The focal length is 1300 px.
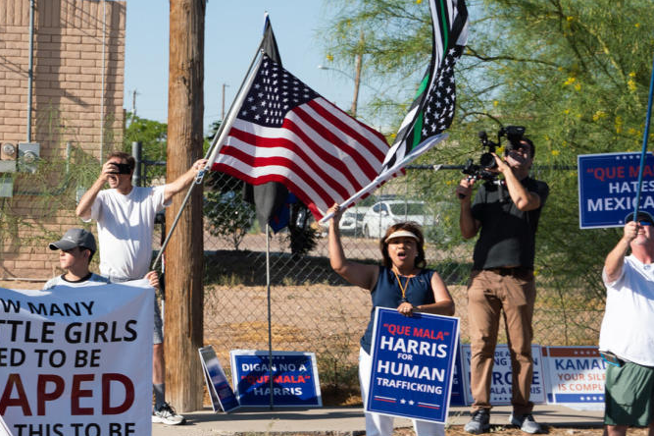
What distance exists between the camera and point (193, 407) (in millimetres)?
10827

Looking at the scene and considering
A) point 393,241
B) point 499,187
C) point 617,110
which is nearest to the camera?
point 393,241

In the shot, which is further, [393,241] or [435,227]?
[435,227]

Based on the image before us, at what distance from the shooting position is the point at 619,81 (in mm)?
13445

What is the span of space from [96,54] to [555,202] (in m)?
11.6

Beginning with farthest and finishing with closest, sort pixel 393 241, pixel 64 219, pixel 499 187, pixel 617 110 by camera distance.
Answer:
pixel 64 219 > pixel 617 110 > pixel 499 187 > pixel 393 241

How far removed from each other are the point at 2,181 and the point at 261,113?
13493mm

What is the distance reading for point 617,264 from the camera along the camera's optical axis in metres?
8.20

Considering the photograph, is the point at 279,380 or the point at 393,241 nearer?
the point at 393,241

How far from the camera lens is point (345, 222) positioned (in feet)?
85.7

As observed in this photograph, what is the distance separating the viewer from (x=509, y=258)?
1023 cm

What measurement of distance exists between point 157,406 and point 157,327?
2.75ft

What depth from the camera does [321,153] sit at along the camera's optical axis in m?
9.66

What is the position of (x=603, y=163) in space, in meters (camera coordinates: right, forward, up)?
(2.17, 10.42, 0.42)

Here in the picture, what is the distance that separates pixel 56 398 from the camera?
7786 millimetres

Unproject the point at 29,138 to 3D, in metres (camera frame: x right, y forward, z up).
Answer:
(-5.10, 22.16, 1.36)

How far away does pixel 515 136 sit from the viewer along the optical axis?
987cm

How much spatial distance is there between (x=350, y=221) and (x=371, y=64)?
564 inches

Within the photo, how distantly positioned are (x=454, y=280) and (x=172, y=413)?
4604 mm

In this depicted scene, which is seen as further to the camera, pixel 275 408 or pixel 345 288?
pixel 345 288

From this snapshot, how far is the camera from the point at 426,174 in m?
13.2

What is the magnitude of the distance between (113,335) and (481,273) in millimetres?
3528

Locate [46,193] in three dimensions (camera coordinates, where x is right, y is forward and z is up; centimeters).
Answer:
(-478, 2198, 42)
